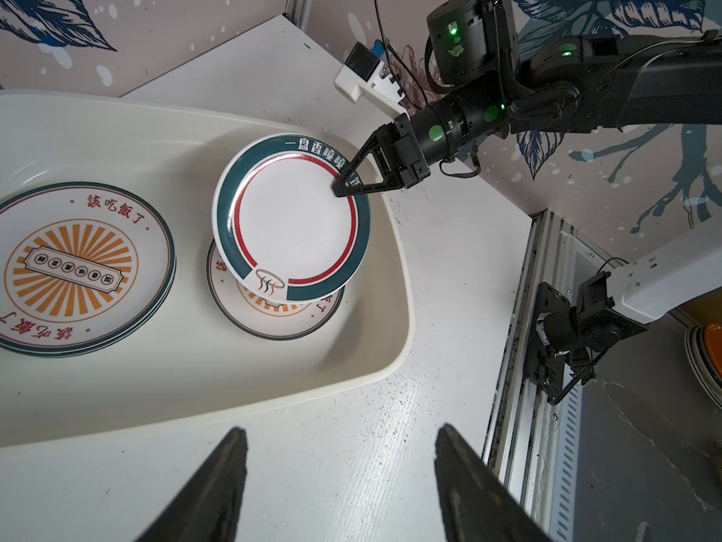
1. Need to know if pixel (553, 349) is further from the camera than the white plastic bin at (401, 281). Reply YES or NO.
YES
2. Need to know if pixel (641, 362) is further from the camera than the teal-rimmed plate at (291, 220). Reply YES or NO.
YES
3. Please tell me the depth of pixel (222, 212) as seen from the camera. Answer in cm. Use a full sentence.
Relative to the camera, pixel (222, 212) sits at a depth of 31.1 cm.
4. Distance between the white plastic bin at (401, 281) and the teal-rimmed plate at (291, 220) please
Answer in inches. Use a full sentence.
A string stretched from the white plastic bin at (401, 281) to the teal-rimmed plate at (291, 220) would measure 6.0 in.
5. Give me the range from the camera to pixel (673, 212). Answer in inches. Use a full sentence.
The z-distance from the camera to pixel (673, 212) is 25.3 in.
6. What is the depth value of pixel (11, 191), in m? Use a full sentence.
Along the camera's viewing axis, pixel (11, 191) is 0.304 m out.
